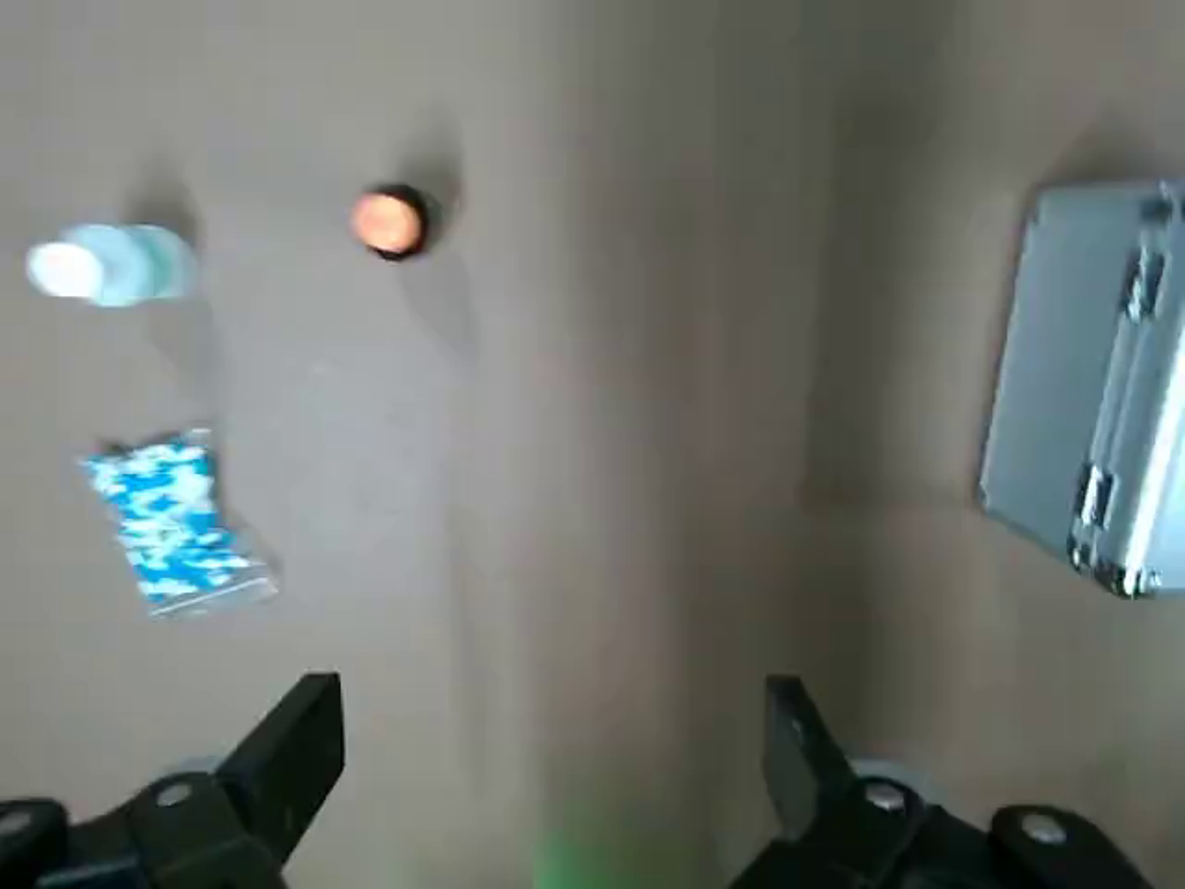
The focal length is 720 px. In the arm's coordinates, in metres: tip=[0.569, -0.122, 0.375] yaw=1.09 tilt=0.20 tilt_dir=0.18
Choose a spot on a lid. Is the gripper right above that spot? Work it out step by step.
Lid: at (63, 269)
Spot straight below the gripper: (526, 377)
Gap right in the picture ≈ -0.246 m
Gap up in the picture ≈ 0.082 m
Picture right, in the arm's axes = (cos(yaw), sin(yaw)) = (cos(1.09), sin(1.09)) = (0.462, 0.887)
Picture up, in the arm's axes = (-sin(yaw), cos(yaw)) = (-0.887, 0.462)
Move = gap right * picture right + gap up * picture up = -0.246 * (0.462, 0.887) + 0.082 * (-0.887, 0.462) = (-0.186, -0.180) m
Goal = tip + move = (0.569, -0.122) + (-0.186, -0.180) = (0.383, -0.302) m
Length of the move = sqrt((-0.186)^2 + (-0.180)^2) = 0.259 m
Lined up (within 0.02 m)? 0.259 >= 0.02, so no
